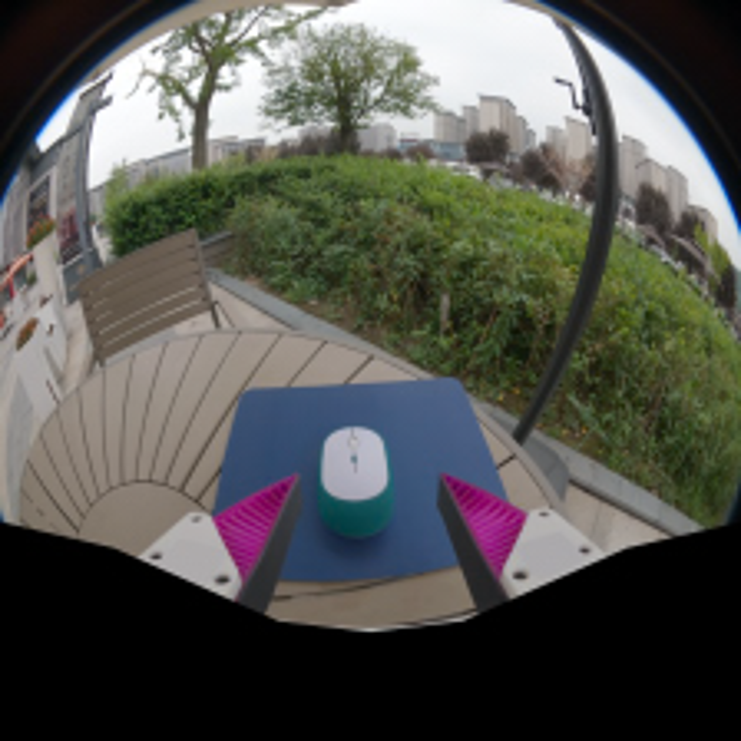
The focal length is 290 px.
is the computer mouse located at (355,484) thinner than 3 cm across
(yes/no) No.
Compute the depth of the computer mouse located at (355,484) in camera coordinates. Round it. 18 cm.
